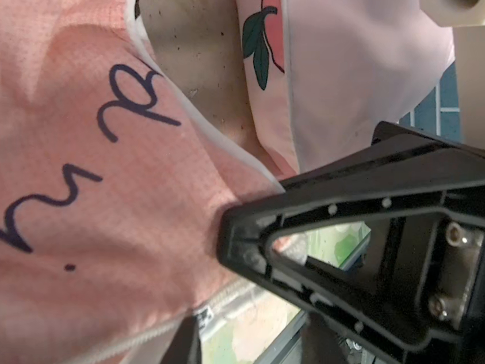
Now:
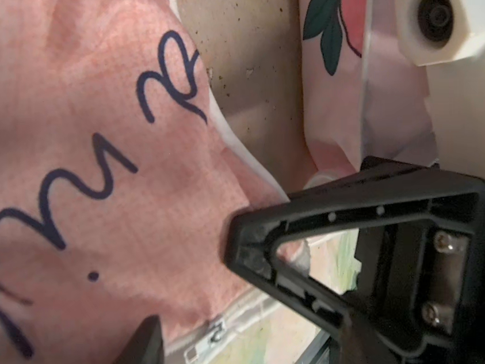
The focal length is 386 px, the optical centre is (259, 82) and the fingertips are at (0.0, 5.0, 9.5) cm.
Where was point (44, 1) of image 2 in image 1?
out of view
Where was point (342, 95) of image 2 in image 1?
[275, 108]
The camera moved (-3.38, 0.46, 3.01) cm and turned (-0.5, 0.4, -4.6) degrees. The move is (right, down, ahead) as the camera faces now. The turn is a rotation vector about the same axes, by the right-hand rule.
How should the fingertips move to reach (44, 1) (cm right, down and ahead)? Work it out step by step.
Same point in image 1: out of view, so can't triangulate
Estimated depth ≈ 8.8 cm
Right of the camera = (x - centre x) × depth / focal length = (44 - 259) × 8.8 / 386 = -4.9 cm
Down from the camera = (y - centre y) × depth / focal length = (1 - 82) × 8.8 / 386 = -1.8 cm
Offset = (right, down, depth) - fingertips = (-4.9, -1.8, 8.8) - (0.0, 5.0, 9.5) = (-4.9, -6.8, -0.7) cm
Between the fingers? no
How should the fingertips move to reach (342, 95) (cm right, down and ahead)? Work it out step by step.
Same point in image 1: (275, 108)
Lens distortion: small
Corrected for the turn = (275, 108) rotated by (0.5, -0.4, 4.6) degrees = (270, 106)
Parallax in x = 270 - 342 = -72 px
Pixels from centre = 270 - 259 = 11 px
Depth = (focal length × move right - pixels from centre × move ahead) / parallax = (386 × (-3.38) - 11 × 3.01) / (-72) = (-1304.68 - 33.11) / (-72) = -1337.79 / (-72) = 18.6 cm
Right of the camera = (x - centre x) × depth / focal length = (342 - 259) × 18.6 / 386 = 4.0 cm
Down from the camera = (y - centre y) × depth / focal length = (95 - 82) × 18.6 / 386 = 0.6 cm
Offset = (right, down, depth) - fingertips = (4.0, 0.6, 18.6) - (0.0, 5.0, 9.5) = (4.0, -4.4, 9.1) cm
Between the fingers? no
